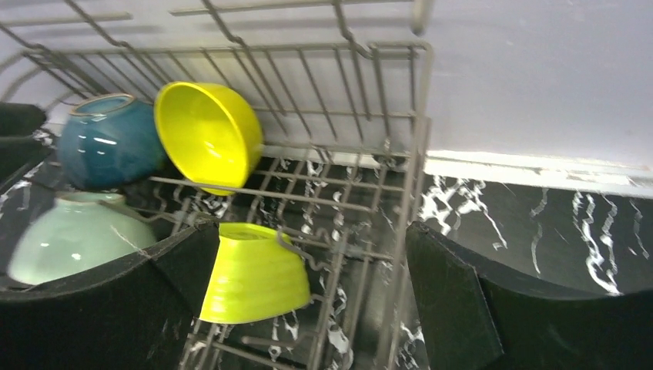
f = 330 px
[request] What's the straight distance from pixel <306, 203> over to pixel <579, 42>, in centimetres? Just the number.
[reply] 26.2
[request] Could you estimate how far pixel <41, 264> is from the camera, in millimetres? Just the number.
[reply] 273
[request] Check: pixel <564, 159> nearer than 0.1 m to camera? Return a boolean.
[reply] false
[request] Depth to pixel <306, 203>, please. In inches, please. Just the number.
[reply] 14.3
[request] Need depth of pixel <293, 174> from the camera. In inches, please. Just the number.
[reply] 13.7
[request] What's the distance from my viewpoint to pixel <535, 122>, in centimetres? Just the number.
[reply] 27.3
